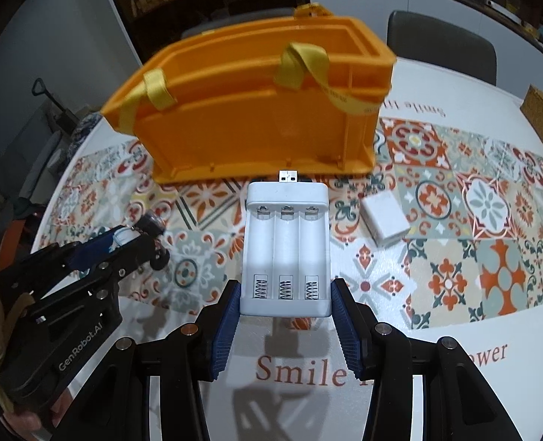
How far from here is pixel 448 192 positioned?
221 millimetres

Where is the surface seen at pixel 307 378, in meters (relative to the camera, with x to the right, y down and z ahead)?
(0.030, 0.137, 0.165)

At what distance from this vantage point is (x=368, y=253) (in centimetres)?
20.8

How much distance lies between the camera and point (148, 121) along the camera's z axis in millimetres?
194

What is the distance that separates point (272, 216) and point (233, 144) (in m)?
0.14

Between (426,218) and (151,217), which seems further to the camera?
(151,217)

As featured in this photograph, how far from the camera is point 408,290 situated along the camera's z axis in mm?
183

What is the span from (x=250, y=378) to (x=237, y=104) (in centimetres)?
24.3

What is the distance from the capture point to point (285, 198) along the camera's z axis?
0.13 m

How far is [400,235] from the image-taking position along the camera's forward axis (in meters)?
0.20

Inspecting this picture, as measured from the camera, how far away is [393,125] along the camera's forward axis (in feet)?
0.94

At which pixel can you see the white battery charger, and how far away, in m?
(287, 246), 0.125 m

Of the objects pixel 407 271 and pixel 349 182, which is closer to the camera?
pixel 407 271

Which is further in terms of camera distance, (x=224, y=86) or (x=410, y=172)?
(x=410, y=172)

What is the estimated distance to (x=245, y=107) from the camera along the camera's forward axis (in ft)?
0.61

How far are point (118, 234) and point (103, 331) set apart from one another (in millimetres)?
92

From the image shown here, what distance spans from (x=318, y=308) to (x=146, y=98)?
0.22m

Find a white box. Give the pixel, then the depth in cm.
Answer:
(385,218), 19.8 cm

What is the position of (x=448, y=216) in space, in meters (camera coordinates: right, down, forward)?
(0.201, -0.006, 0.207)
